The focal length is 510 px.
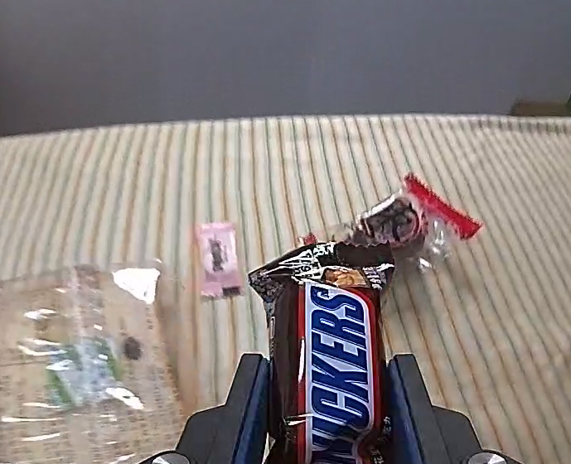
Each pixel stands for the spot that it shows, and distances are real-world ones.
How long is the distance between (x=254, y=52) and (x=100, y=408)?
0.682m

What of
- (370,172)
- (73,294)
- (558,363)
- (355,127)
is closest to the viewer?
(73,294)

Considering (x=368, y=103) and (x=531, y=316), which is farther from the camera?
(x=368, y=103)

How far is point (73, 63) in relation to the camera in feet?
2.316

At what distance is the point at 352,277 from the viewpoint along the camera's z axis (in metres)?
0.125

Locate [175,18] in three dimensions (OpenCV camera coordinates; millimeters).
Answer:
(-166, -312, 692)

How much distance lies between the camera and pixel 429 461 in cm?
7.6

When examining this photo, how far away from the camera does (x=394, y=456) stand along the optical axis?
0.094 metres

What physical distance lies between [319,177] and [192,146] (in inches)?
3.40

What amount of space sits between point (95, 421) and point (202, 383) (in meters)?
0.060

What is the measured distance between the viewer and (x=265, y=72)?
78.7 cm

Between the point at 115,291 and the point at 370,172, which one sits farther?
the point at 370,172

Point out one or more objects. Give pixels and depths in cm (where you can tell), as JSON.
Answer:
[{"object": "clear-wrapped cake slice", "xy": [82, 350]}, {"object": "striped tablecloth", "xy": [505, 200], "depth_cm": 31.4}, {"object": "small pink sachet", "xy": [219, 258], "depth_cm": 26.5}, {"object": "red-ended wrapped sweet", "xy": [405, 225], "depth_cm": 25.6}]

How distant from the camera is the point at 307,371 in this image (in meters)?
0.103

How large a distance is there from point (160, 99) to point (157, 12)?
0.499 feet

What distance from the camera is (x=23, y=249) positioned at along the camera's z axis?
26.0 centimetres

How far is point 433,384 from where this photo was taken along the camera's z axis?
0.221 m

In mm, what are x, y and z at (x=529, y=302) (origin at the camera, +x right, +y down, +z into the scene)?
(135, 39, 257)
